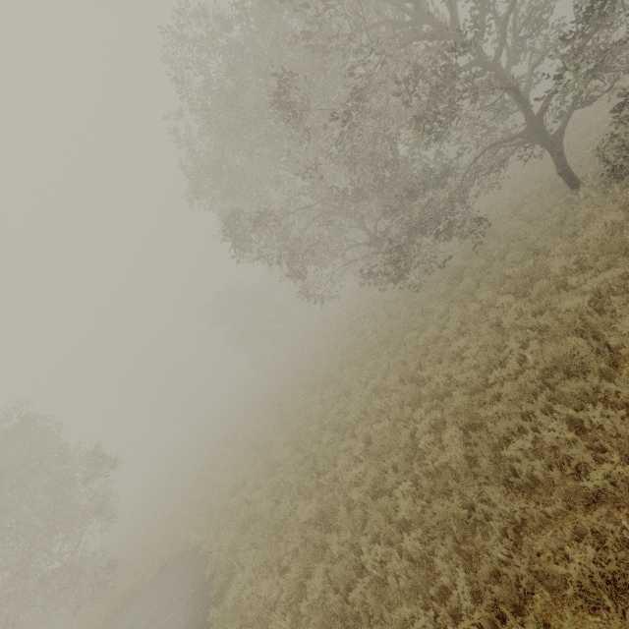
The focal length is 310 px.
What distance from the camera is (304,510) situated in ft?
27.9

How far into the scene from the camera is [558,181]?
14.6 meters

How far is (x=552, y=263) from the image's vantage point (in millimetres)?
9430

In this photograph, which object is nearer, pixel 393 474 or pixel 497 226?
pixel 393 474

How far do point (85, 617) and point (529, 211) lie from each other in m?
29.7

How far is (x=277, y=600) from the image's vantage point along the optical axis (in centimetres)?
742

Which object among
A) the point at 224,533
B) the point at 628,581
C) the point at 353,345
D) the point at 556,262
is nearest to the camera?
the point at 628,581

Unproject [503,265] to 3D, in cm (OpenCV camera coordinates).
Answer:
(727, -187, 1208)

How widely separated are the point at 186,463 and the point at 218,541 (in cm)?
2172

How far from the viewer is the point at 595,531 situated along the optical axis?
4262 mm

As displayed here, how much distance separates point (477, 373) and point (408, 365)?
353cm

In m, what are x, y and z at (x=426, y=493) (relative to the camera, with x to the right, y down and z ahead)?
(2.30, 3.69, 6.48)

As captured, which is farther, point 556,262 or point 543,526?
point 556,262

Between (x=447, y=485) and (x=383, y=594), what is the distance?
89.9 inches

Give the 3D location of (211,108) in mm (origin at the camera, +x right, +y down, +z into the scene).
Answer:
(-4766, -9554, 14594)

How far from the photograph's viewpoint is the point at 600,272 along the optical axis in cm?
818

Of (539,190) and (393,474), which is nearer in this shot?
(393,474)

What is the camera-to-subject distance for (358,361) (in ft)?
53.0

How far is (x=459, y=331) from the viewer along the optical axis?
11.2 meters

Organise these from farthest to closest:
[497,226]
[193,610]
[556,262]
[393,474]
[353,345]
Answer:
1. [353,345]
2. [497,226]
3. [193,610]
4. [556,262]
5. [393,474]

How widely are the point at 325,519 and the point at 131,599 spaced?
13962 mm

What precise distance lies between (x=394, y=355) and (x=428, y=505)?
766cm

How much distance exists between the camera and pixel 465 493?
5.85 m
